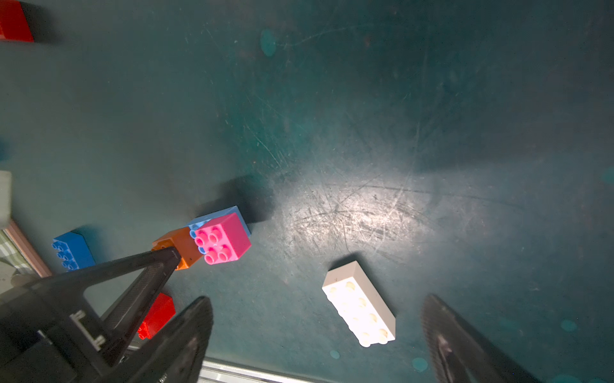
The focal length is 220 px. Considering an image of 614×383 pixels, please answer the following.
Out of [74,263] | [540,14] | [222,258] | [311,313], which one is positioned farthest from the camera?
[74,263]

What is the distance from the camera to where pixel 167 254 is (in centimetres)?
18.8

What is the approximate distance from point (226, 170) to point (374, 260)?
0.150 m

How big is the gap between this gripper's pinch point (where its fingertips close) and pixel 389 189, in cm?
9.7

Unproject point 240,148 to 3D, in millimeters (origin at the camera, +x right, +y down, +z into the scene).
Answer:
(-58, -33, 184)

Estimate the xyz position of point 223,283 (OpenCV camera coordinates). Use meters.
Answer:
(-0.103, 0.106, 0.259)

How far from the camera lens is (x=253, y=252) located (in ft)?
0.735

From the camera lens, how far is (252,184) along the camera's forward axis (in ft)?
0.635

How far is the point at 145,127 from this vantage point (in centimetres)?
21.2

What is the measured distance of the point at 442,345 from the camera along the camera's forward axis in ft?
0.284

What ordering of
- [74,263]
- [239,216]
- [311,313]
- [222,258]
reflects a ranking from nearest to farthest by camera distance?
[222,258], [239,216], [311,313], [74,263]

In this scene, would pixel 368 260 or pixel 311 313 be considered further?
pixel 311 313

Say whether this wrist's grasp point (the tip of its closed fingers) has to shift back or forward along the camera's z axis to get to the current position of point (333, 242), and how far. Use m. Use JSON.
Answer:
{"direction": "forward", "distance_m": 0.092}

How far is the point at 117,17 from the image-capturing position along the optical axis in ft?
0.589

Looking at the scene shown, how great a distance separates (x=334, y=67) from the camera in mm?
139

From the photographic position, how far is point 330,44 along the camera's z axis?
0.135 meters

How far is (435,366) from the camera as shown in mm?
89

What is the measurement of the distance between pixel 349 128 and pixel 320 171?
0.037 m

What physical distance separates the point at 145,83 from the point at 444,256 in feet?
0.931

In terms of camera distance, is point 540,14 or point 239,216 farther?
point 239,216

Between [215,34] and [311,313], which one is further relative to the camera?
[311,313]

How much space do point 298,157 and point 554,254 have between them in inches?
6.97

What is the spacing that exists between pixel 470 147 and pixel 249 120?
0.505 feet

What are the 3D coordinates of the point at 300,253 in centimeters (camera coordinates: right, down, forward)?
(-0.8, 5.7, 20.4)

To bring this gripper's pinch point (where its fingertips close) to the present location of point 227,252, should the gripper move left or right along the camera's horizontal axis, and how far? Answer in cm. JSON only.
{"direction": "left", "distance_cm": 6.7}

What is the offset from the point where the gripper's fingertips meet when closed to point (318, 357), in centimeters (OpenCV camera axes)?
(1.0, 13.2, 15.4)

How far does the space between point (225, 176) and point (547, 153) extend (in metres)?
0.225
